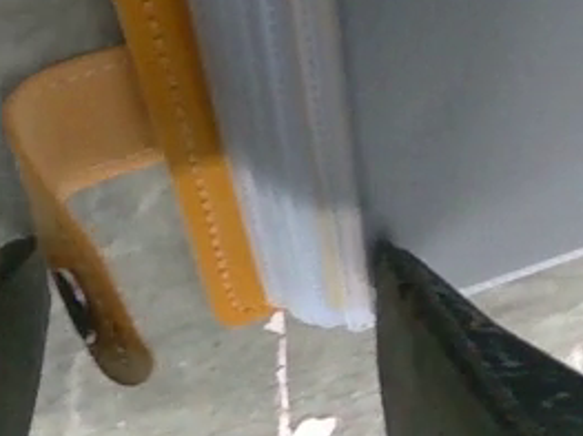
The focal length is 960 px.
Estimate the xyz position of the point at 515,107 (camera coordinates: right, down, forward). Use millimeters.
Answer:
(31, -16, 134)

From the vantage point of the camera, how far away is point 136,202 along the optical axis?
0.152 metres

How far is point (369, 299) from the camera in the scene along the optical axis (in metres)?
0.156

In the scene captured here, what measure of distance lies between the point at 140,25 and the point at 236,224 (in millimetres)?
40

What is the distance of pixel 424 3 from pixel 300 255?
4.8 cm

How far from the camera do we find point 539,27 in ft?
0.408

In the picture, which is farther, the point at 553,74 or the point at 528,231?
the point at 528,231

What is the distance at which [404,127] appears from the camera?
0.129 m

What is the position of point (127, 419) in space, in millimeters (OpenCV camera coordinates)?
(-33, 40, 191)

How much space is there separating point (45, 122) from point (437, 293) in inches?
2.26

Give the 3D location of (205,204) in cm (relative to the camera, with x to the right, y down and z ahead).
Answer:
(-1.3, -0.2, 14.7)

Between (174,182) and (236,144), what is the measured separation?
1.3 centimetres

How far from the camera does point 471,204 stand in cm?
14.5

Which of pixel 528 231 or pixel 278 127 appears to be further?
pixel 528 231

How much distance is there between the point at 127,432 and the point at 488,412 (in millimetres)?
123

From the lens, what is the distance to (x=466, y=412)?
8.7 cm

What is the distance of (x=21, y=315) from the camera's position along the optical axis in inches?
5.07

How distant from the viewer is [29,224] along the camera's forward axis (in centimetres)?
14.8

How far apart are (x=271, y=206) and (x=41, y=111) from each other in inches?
1.42

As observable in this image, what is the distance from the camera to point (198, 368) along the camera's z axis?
18.7 cm
